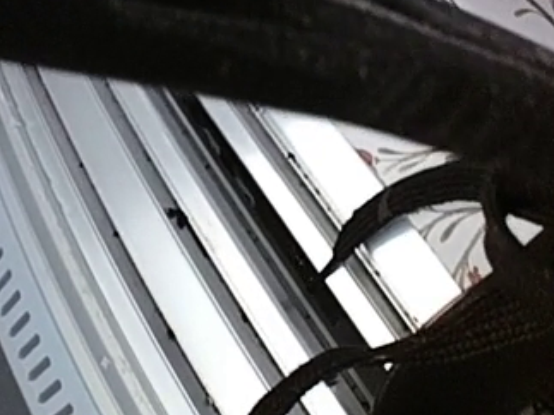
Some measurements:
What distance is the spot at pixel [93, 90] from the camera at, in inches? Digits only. 8.9
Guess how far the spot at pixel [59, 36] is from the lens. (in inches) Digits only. 1.9
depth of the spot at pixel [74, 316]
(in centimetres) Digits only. 21.9
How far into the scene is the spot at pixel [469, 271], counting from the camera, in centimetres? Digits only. 15.8
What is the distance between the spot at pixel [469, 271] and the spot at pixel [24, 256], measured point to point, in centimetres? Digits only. 17.9
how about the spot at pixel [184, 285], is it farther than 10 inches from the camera Nope.
